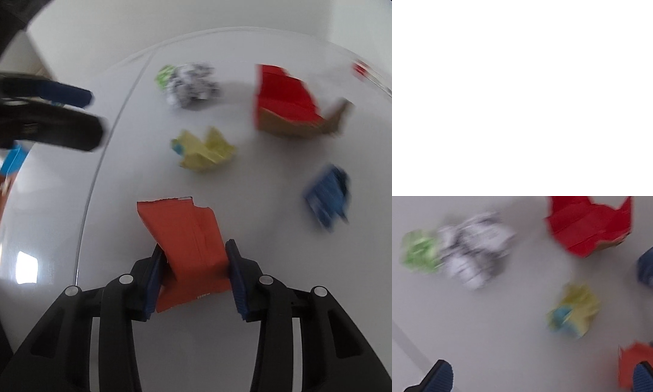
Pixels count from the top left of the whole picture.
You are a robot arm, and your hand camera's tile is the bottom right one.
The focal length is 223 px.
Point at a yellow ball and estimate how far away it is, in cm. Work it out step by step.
Position in the image: (576, 311)
Edge pixels: (559, 301), (591, 322)
Apparent span = √((591 - 559)² + (322 - 301)²) = 38 px
Physical span ≈ 3.4 cm
Distance = focal length × physical span / apparent span = 223 × 3.4 / 38 = 20.0 cm
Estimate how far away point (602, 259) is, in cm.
23.9
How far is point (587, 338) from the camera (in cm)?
20.5
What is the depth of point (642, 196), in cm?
30.3
